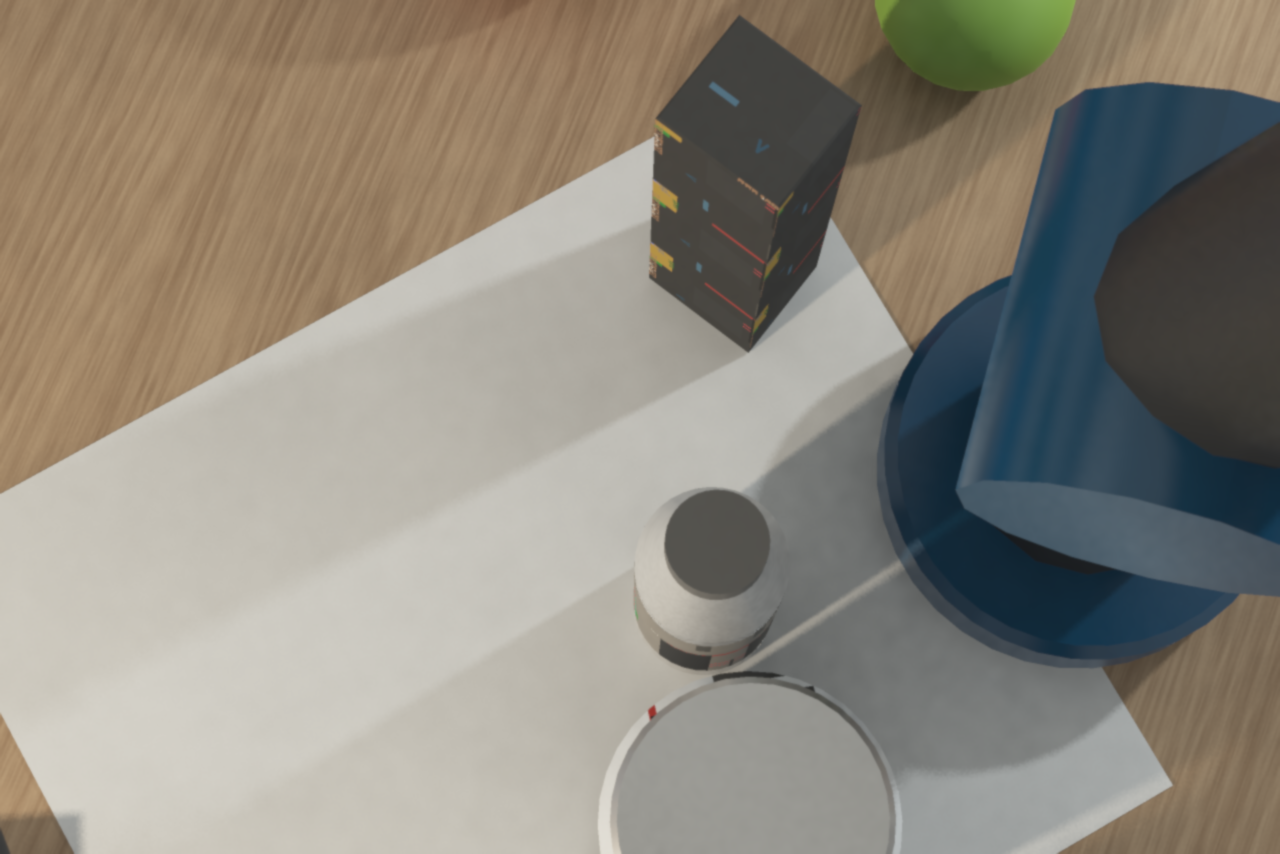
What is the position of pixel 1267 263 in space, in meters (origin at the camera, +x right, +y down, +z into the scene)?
(0.135, -0.035, 0.590)

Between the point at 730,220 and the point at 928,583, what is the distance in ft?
0.526

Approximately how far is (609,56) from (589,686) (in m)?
0.219

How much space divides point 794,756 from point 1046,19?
273mm

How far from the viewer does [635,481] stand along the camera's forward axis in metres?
0.926

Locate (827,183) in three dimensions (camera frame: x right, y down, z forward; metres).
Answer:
(0.055, -0.072, 0.811)

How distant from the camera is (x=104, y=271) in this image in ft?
3.081

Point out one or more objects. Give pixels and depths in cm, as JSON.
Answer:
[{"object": "box", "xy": [746, 181], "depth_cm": 75.6}]

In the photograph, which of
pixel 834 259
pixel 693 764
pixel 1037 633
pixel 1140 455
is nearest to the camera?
pixel 1140 455

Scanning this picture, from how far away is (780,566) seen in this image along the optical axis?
810 mm

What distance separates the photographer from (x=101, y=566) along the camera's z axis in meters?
0.919

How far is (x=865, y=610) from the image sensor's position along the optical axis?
91.8 cm

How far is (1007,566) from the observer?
2.905 ft

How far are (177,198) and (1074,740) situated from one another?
35.6 centimetres

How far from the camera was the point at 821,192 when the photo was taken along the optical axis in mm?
813

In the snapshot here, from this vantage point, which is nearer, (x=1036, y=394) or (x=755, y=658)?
(x=1036, y=394)

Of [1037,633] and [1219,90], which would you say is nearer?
[1219,90]

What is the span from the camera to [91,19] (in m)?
0.956
